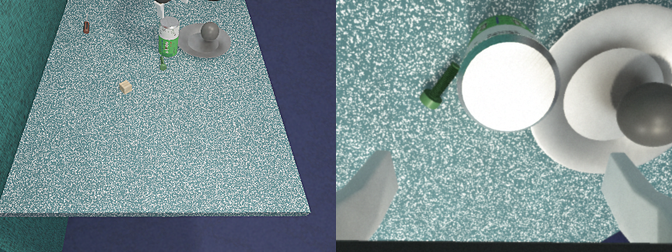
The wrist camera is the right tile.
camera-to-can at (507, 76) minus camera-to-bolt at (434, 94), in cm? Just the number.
-11.5
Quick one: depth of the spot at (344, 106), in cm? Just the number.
29.0
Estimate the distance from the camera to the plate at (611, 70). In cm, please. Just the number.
28.0
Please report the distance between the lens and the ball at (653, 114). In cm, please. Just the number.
23.9
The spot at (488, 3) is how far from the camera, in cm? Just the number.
24.7
